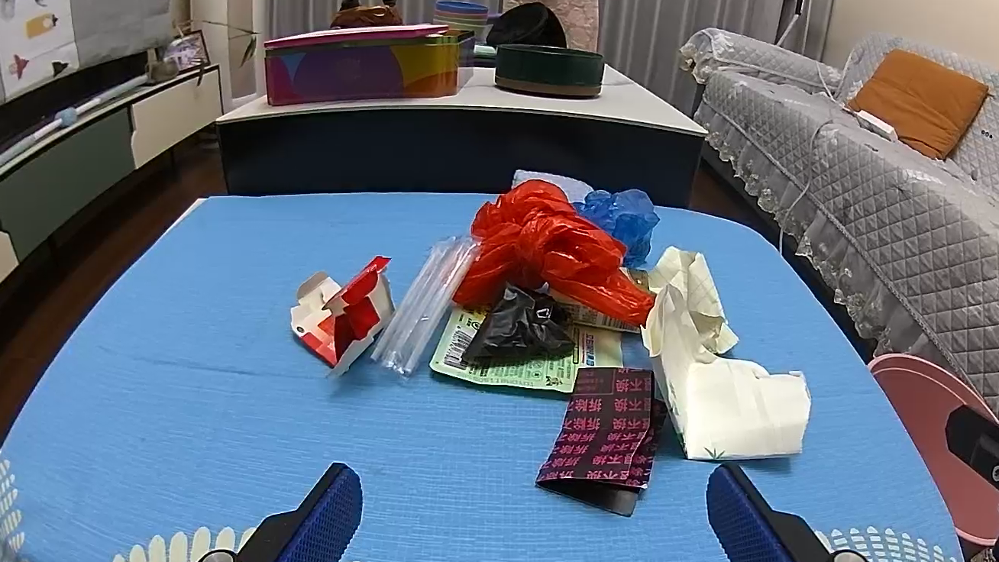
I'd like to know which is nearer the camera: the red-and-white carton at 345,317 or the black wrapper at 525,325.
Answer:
The red-and-white carton.
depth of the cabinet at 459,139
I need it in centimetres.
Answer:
47.5 cm.
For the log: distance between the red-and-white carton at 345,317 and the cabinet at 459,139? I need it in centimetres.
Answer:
30.9 cm.
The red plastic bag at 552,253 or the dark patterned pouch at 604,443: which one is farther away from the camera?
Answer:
The red plastic bag.
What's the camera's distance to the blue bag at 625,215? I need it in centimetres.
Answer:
31.2 cm.
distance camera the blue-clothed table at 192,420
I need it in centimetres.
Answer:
22.9 cm.
